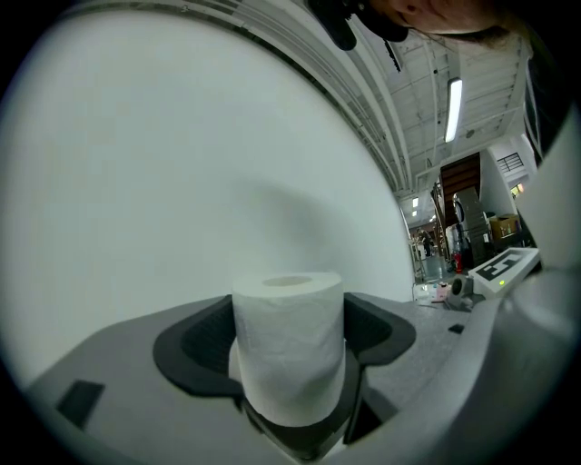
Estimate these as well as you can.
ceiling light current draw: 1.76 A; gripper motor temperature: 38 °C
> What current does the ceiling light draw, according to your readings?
The ceiling light draws 1.76 A.
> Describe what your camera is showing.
A white paper roll sits between the dark gripper fingers on a grey surface in front of a white wall, with a cluttered industrial-looking space and part of a person's face off to the right.
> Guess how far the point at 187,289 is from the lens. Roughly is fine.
11 cm
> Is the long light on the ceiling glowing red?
No, the long ceiling light is glowing white.
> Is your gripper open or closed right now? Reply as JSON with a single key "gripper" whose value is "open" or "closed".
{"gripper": "open"}
